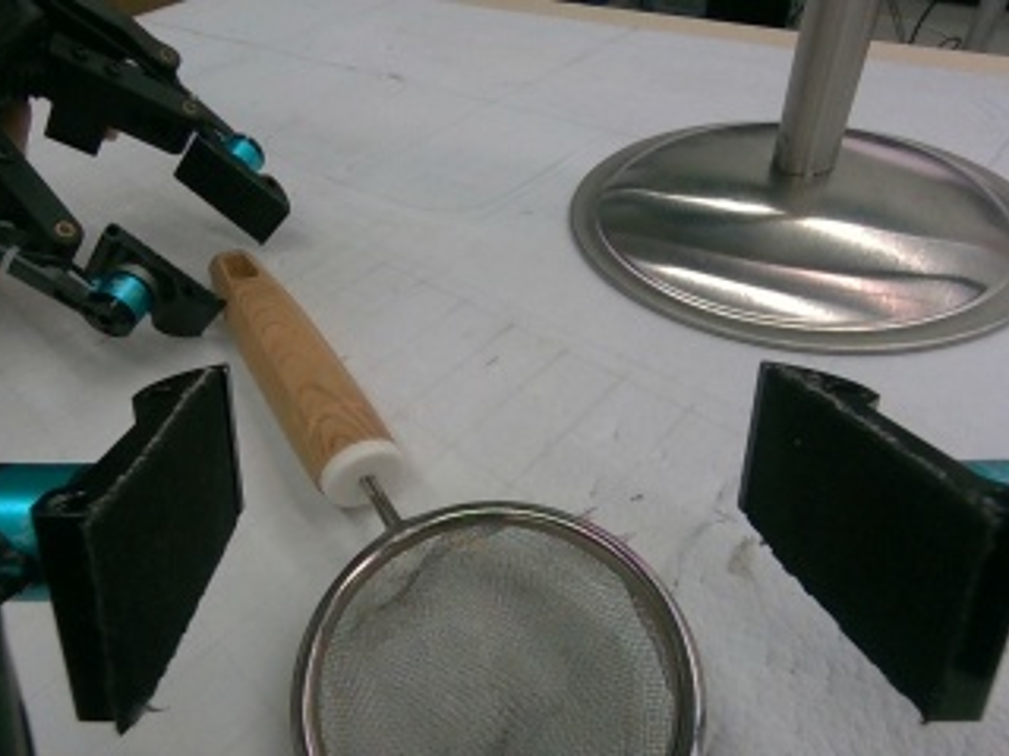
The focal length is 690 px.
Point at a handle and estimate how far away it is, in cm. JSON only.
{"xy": [329, 417], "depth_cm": 15.8}
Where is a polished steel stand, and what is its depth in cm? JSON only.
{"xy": [805, 234], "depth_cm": 20.8}
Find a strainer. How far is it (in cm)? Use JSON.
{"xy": [499, 641], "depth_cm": 13.6}
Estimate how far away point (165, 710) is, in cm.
13.4
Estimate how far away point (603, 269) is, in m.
0.223
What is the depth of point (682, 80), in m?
0.335
